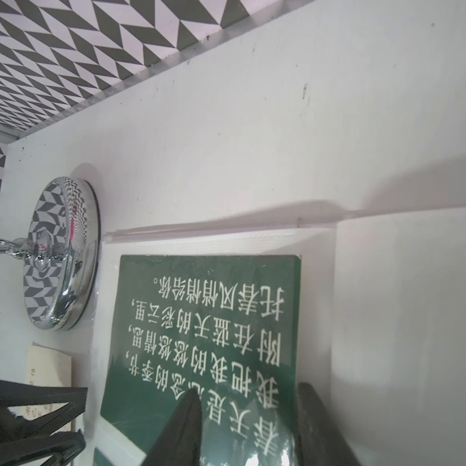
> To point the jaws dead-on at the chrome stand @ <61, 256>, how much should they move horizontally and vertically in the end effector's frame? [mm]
158 millimetres to the left and 35 millimetres down
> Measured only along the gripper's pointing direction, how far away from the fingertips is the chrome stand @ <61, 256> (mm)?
159 millimetres
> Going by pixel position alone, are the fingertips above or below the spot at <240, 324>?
below
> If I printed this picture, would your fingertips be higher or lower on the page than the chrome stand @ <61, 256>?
lower
